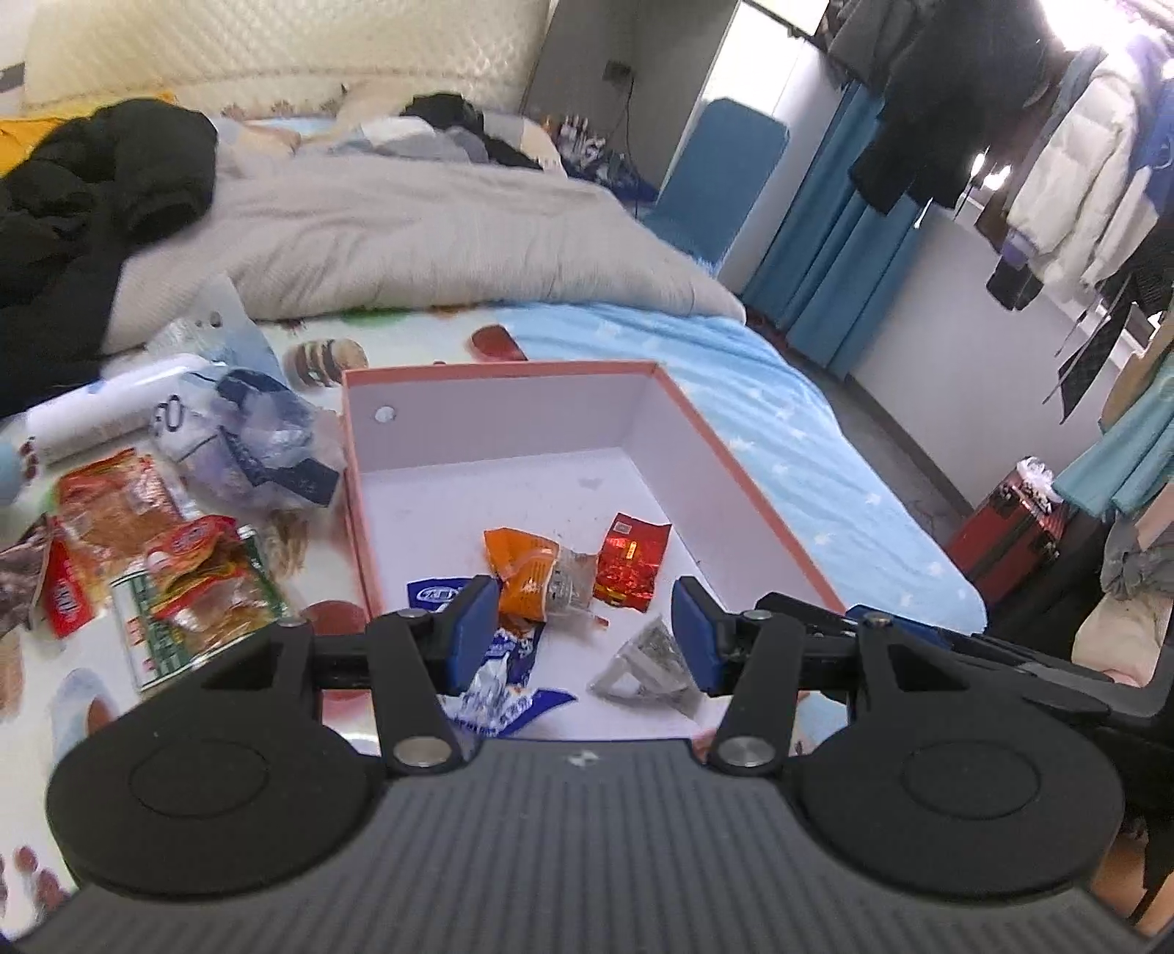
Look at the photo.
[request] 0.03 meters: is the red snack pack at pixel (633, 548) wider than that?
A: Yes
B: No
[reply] A
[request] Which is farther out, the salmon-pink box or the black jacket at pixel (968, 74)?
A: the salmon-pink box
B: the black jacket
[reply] B
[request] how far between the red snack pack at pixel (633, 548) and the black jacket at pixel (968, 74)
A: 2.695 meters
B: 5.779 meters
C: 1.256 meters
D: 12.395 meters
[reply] C
